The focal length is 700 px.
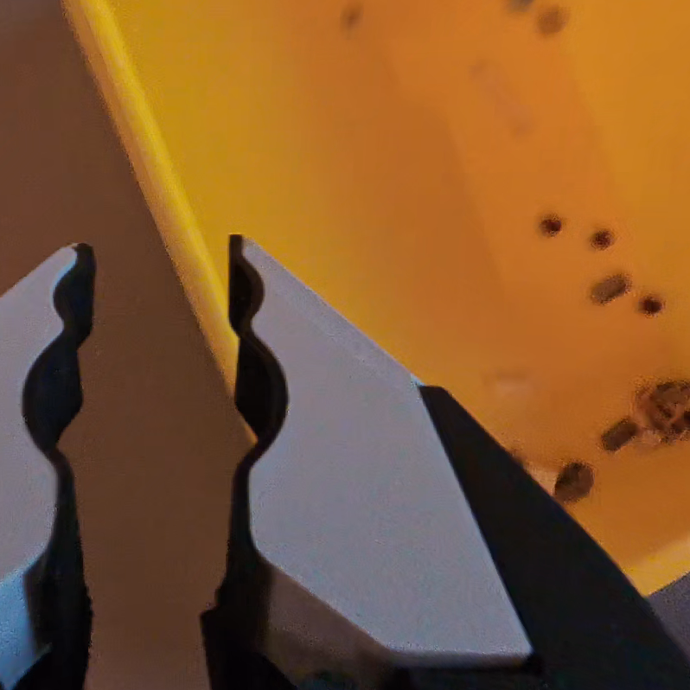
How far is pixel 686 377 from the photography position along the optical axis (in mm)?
350

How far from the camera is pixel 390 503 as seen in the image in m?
0.082

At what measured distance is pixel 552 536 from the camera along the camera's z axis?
0.272 ft

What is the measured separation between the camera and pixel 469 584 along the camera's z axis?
75 millimetres

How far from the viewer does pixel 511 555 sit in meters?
0.079

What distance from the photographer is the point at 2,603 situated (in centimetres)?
6.3
